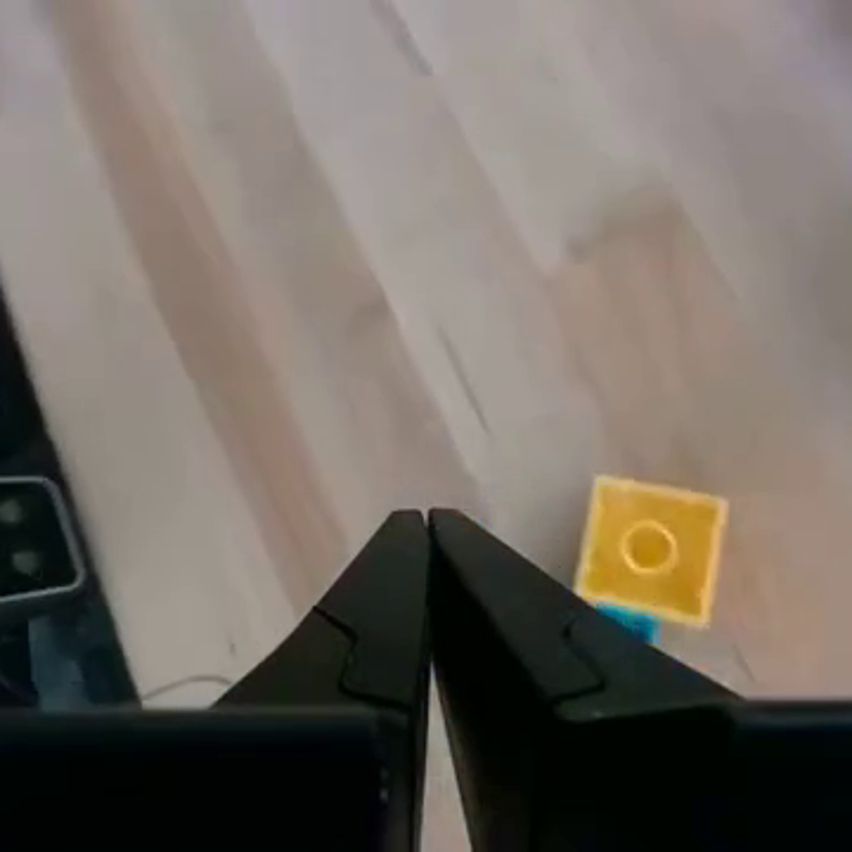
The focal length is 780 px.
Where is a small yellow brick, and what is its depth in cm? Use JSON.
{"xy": [649, 552], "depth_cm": 19.6}
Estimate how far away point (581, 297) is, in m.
0.228
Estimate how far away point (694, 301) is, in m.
0.216
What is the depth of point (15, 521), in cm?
26.8
